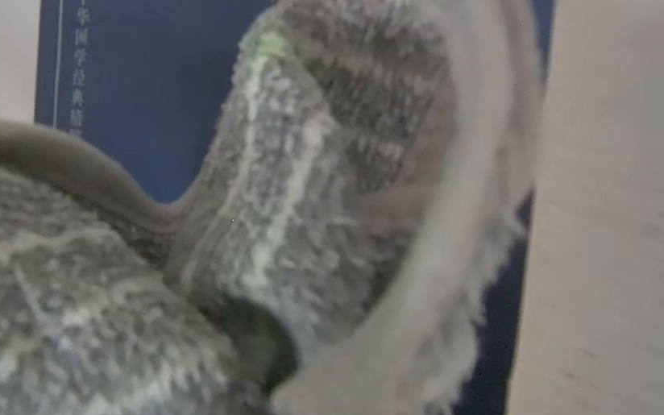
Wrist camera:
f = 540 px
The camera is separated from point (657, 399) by 12.0 cm.
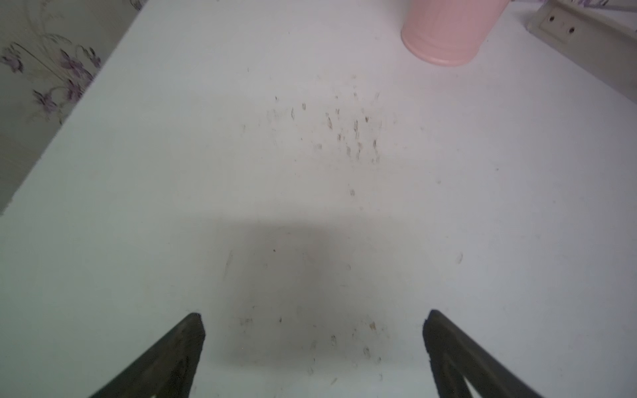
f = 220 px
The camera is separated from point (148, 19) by 28.2 cm.
